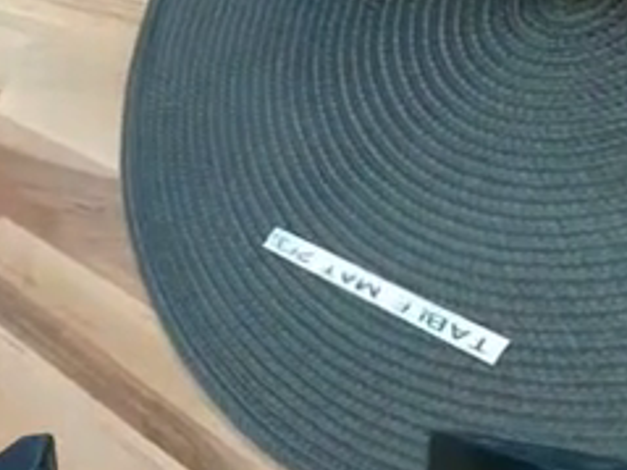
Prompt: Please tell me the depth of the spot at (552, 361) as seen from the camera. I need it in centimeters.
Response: 27.0 cm.

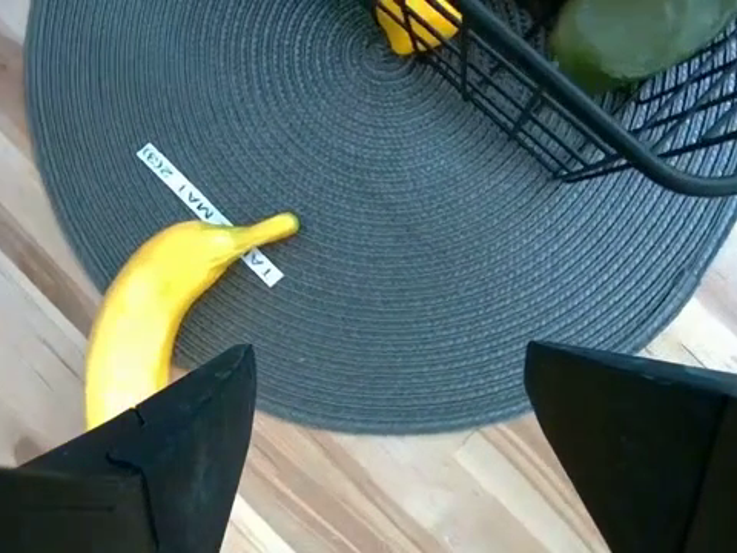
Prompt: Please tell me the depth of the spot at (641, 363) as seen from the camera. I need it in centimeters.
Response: 8.5 cm.

